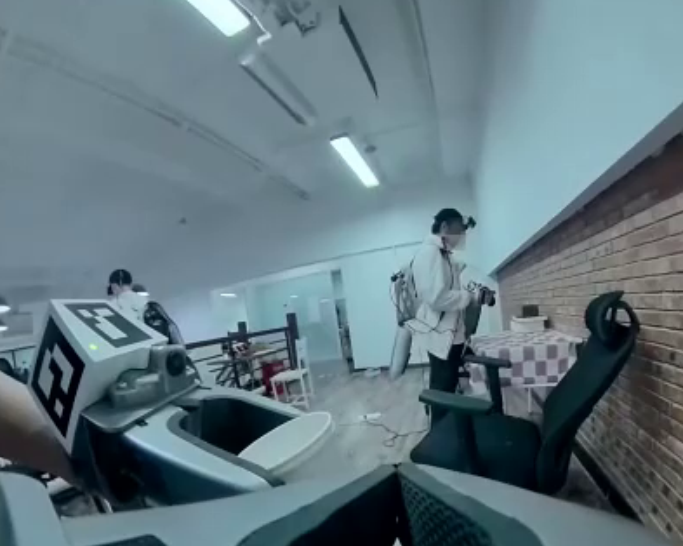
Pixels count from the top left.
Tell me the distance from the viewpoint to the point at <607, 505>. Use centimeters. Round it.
The point at <607, 505> appears at a camera distance of 48 centimeters.
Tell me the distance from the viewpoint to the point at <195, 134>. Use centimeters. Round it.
The point at <195, 134> appears at a camera distance of 294 centimeters.
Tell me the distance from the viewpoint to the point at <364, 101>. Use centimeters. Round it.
The point at <364, 101> appears at a camera distance of 258 centimeters.
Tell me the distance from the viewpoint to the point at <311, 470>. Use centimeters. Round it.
The point at <311, 470> appears at a camera distance of 11 centimeters.
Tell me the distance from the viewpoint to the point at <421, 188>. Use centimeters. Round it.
The point at <421, 188> appears at a camera distance of 436 centimeters.
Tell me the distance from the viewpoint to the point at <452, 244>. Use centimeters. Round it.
The point at <452, 244> appears at a camera distance of 165 centimeters.
